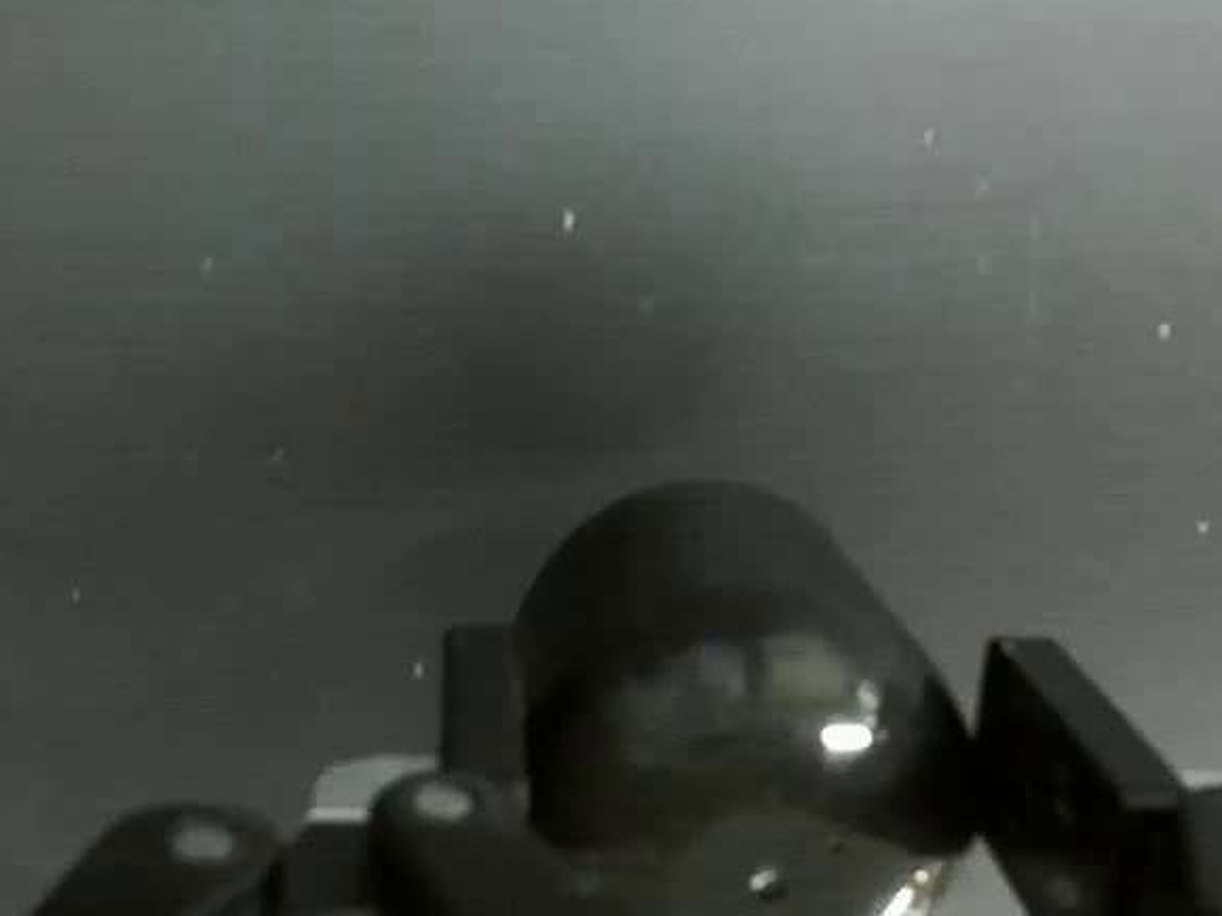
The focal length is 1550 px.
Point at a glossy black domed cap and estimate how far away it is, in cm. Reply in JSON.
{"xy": [746, 731], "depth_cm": 16.3}
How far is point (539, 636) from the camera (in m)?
0.182
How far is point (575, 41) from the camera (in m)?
0.207
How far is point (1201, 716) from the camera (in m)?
0.248
